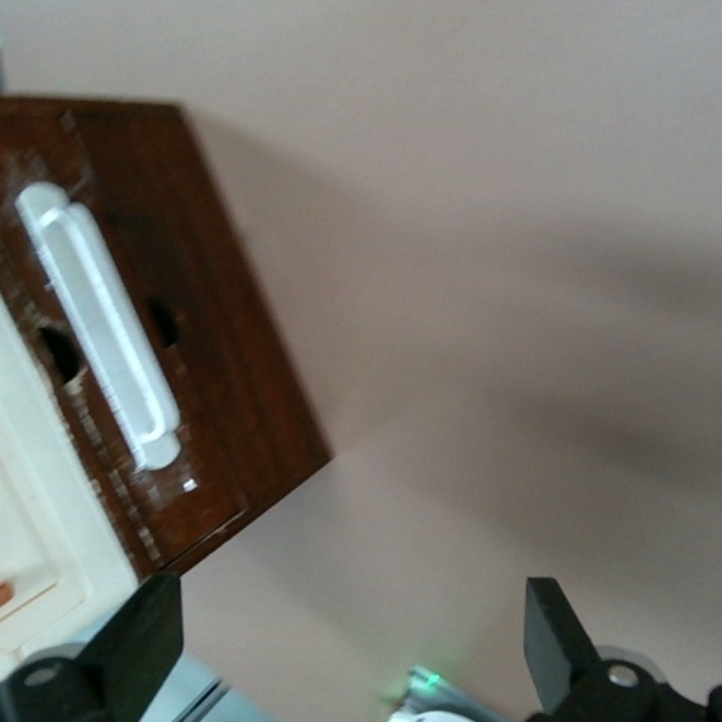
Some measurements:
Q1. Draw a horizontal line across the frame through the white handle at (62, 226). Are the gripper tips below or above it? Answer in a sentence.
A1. The gripper tips appear below the white handle at (62, 226) in the frame.

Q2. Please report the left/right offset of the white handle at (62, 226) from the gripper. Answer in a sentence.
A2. The lateral move that lines the hand up with the white handle is 20.9 centimetres to the left.

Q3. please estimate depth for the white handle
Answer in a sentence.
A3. The white handle is at a depth of 39.1 centimetres.

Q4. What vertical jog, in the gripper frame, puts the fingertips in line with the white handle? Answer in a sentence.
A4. The TCP, moving up or down in the tool frame to center on the white handle, needs to go 10.9 centimetres up.

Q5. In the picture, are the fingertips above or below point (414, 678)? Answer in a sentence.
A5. The fingertips appear above point (414, 678) in the picture.

